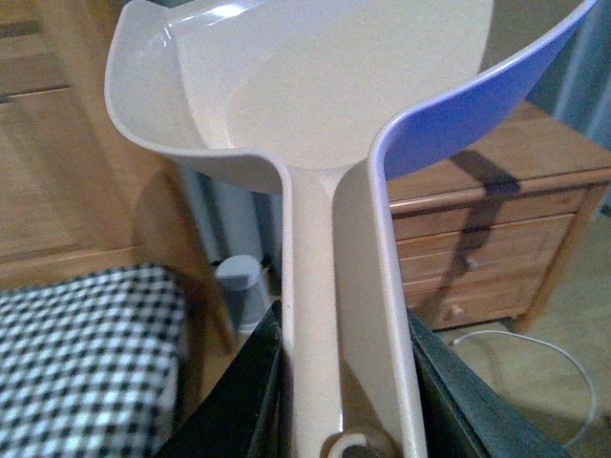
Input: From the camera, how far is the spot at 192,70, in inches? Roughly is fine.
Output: 9 in, roughly.
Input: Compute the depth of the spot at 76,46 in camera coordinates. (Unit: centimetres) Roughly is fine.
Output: It's about 37 cm away.
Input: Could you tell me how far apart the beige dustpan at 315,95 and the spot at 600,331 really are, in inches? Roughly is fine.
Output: Straight line: 42 in.
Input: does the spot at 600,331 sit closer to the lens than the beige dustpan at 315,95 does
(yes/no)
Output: no
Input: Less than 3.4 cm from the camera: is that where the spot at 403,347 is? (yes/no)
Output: no
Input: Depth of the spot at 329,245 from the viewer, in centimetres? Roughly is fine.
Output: Close to 11 cm.
